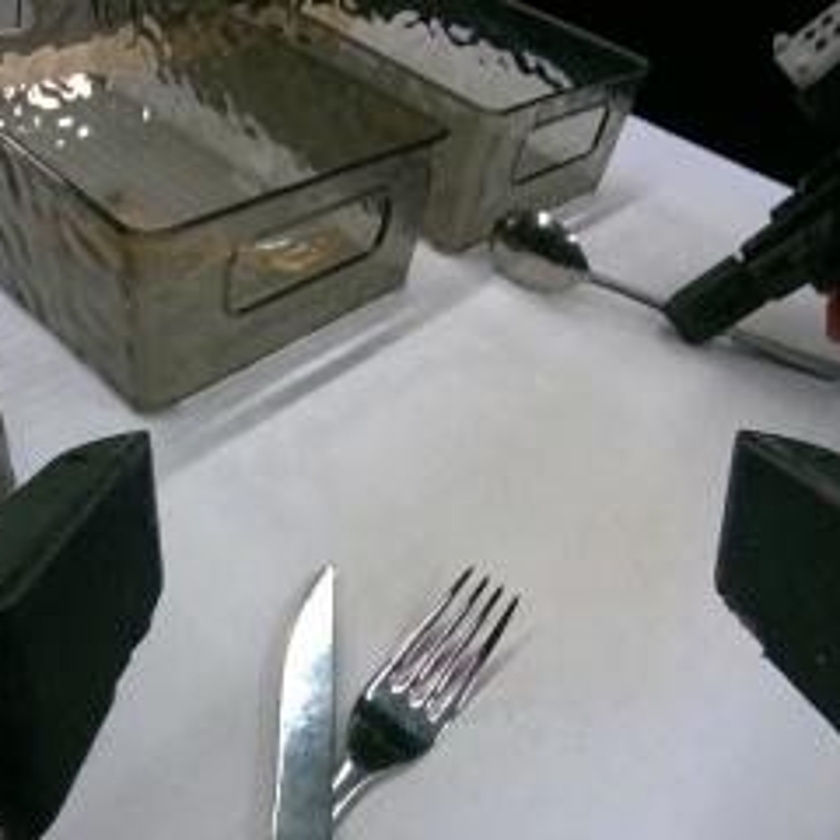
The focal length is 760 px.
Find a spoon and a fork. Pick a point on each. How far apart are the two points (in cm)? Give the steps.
Spoon: pixel (537, 257), depth ≈ 36.7 cm
Fork: pixel (411, 705), depth ≈ 21.2 cm
Offset across the image ≈ 17.2 cm
Depth offset = 36.7 − 21.2 = 15.5 cm
Straight-line distance = √(offset across the image² + depth offset²) = √(17.2² + 15.5²) = 23.2 cm
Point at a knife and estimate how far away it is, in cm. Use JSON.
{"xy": [306, 701], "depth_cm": 20.8}
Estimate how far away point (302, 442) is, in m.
0.278
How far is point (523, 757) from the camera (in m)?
0.209
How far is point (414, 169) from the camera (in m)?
0.301
